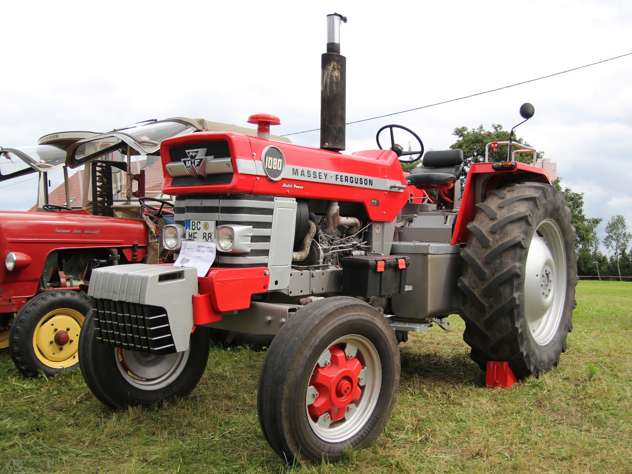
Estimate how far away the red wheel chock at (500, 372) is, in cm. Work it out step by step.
Endpoints: (485, 380), (518, 380)
Actual span ~ 24.9 cm
Span in pixels = 518 - 485 = 33 px
Focal length ~ 500 px
Distance from the camera = focal length * actual span / span in pixels = 500 * 24.9 / 33 = 377.3 cm
